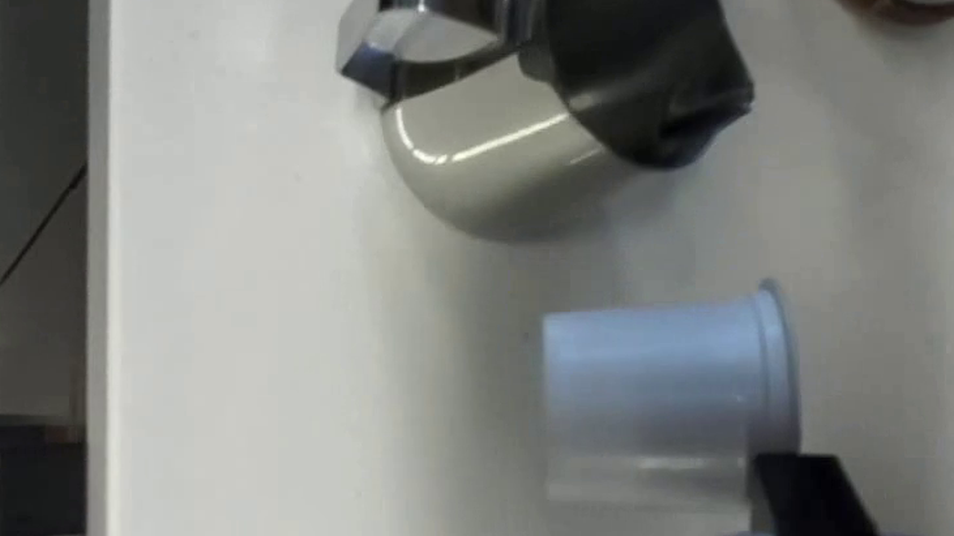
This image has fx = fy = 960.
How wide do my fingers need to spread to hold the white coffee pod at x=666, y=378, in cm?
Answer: 4.6 centimeters
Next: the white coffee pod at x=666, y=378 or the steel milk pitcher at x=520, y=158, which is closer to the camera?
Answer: The white coffee pod
